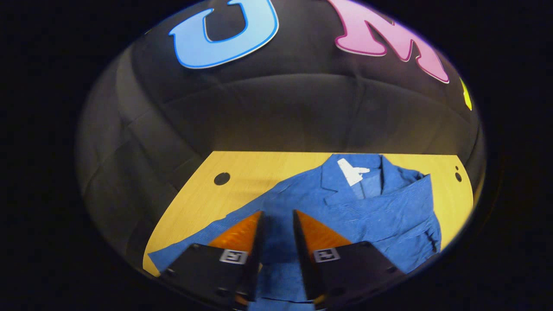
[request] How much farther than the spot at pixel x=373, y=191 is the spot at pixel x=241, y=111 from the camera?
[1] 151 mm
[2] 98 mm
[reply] [2] 98 mm
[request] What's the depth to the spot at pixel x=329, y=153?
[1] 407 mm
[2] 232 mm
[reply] [1] 407 mm
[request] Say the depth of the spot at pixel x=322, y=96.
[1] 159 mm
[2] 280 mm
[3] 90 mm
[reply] [2] 280 mm
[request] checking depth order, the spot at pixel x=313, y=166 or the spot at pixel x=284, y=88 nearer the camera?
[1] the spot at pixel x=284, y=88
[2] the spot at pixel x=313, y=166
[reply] [1] the spot at pixel x=284, y=88
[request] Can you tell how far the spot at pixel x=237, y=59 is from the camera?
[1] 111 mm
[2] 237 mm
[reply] [2] 237 mm
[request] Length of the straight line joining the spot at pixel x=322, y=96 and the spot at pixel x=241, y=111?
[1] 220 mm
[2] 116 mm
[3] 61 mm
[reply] [1] 220 mm
